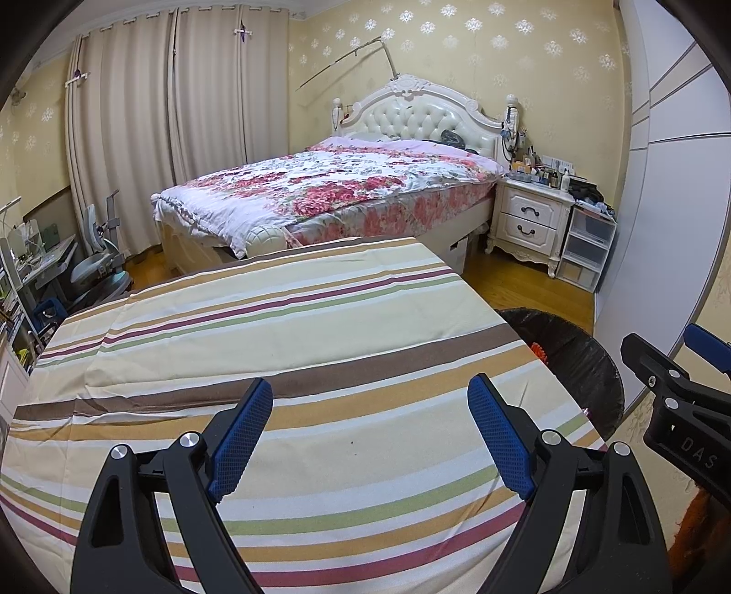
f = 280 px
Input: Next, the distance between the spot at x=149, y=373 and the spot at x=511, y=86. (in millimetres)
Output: Around 2481 mm.
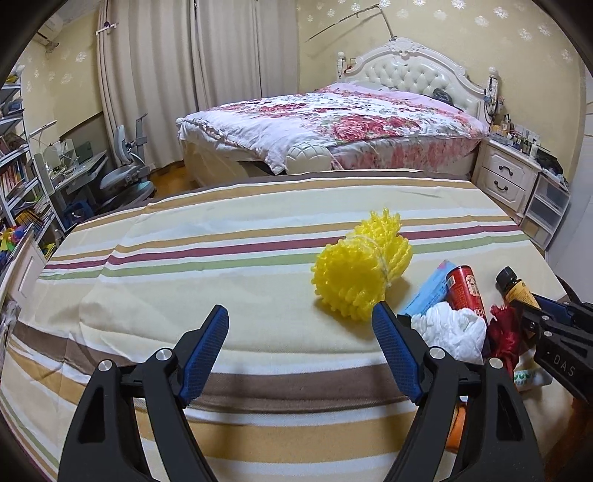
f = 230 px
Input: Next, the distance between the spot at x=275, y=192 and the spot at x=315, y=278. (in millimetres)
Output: Around 164 mm.
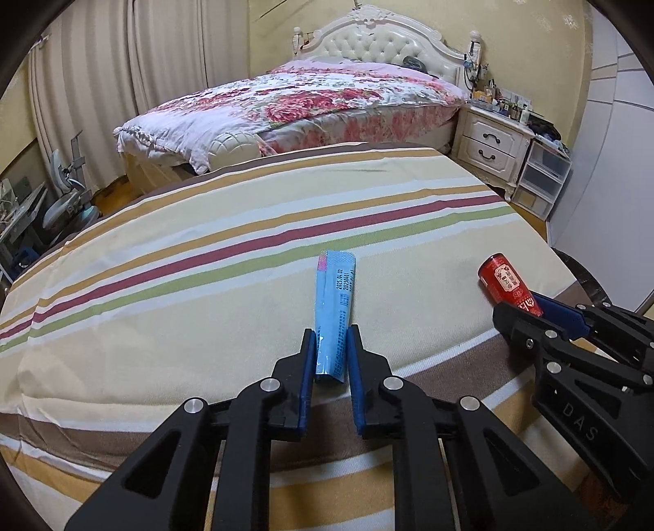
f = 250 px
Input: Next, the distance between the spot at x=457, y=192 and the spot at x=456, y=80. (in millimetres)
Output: Around 1965 mm.
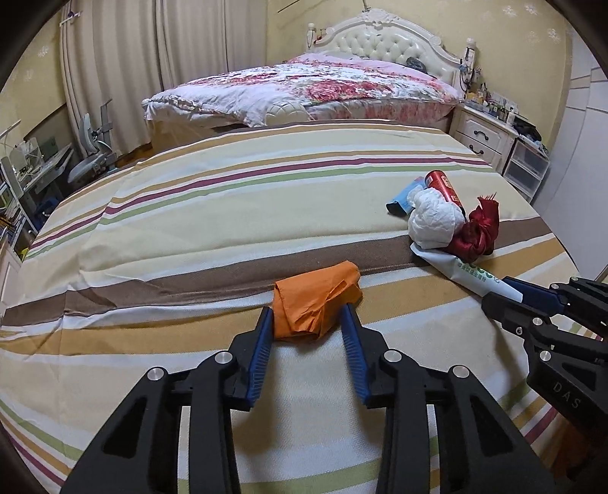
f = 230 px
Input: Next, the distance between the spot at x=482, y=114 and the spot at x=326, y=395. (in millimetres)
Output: Around 1944 mm.
